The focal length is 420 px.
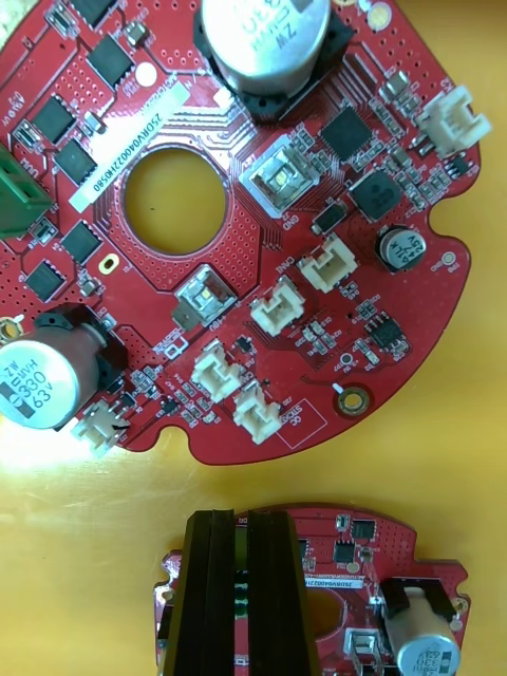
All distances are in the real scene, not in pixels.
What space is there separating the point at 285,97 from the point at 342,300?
0.113 feet

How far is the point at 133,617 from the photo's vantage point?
13.1cm

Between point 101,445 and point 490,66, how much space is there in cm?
9.9

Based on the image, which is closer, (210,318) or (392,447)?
(210,318)

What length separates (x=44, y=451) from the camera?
0.104m

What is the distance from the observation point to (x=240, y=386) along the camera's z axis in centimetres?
8.0

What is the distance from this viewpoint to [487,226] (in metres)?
0.083

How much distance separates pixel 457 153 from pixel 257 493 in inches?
3.54

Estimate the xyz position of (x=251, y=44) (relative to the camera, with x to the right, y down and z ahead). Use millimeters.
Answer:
(1, -35, 51)

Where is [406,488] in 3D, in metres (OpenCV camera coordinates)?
(0.044, 0.043, 0.110)

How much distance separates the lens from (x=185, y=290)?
0.251 feet

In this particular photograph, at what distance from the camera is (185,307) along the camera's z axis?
0.073 metres

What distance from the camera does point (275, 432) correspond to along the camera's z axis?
0.083 meters

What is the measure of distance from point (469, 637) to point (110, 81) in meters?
0.188

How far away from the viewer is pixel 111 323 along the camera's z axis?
0.261ft

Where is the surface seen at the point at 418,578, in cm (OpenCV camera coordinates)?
(5.0, 7.2, 11.8)

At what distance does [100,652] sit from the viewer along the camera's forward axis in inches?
5.41

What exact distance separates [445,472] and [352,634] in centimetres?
5.7

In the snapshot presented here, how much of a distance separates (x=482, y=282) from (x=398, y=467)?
5.1 cm

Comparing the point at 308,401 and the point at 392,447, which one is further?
the point at 392,447
